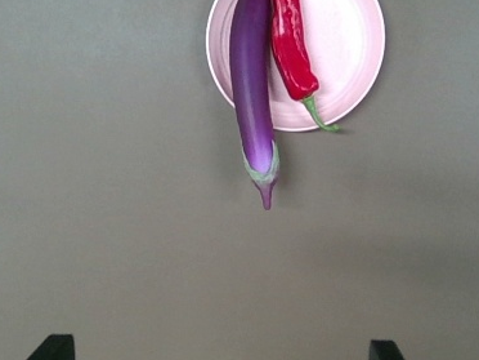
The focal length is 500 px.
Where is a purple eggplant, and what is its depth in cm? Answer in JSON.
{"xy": [254, 7], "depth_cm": 52.8}
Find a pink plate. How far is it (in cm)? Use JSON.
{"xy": [340, 5], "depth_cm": 56.3}
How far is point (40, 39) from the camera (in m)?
0.590
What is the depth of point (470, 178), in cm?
59.1
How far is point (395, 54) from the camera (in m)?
0.573
